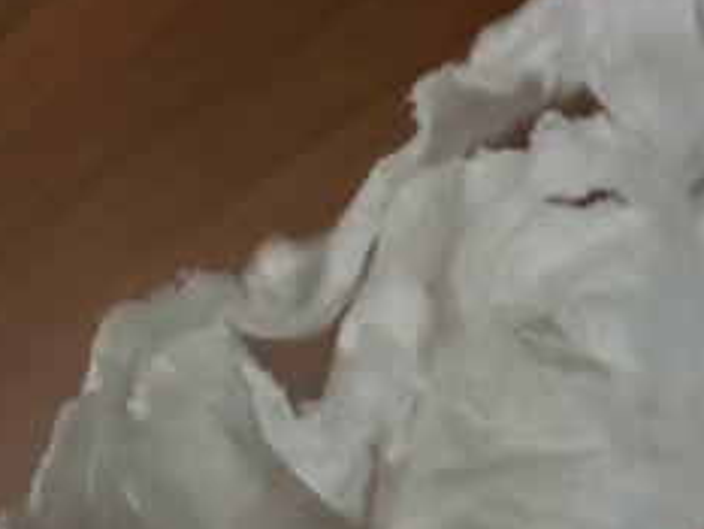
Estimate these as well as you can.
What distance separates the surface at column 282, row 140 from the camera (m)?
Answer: Around 0.382 m.
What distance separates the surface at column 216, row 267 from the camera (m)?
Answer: Around 0.387 m.
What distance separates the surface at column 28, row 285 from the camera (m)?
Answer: Around 0.433 m.
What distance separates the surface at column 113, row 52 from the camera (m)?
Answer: Around 0.427 m.
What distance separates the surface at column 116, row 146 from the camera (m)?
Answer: Around 0.420 m.
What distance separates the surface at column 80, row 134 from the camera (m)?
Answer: Around 0.430 m.
